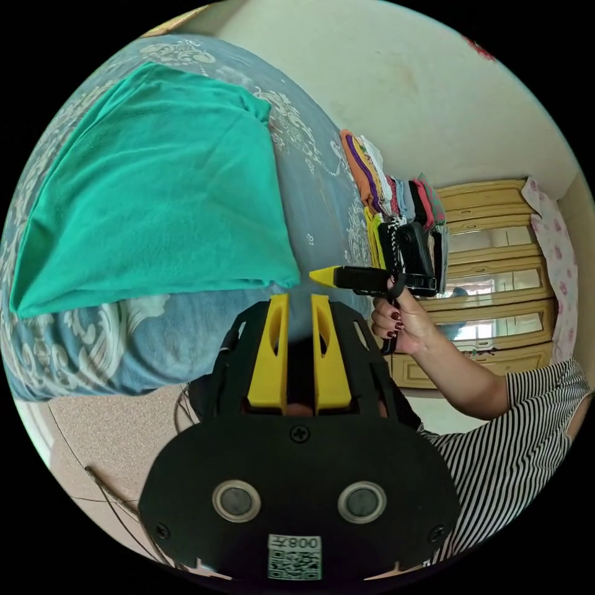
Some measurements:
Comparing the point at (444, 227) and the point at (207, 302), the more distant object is the point at (444, 227).
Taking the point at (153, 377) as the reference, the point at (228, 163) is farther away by 4.8 cm.
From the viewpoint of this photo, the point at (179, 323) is 16.0 cm away.
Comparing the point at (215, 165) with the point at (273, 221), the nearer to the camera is the point at (215, 165).
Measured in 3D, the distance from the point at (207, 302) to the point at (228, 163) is 19.1 cm.
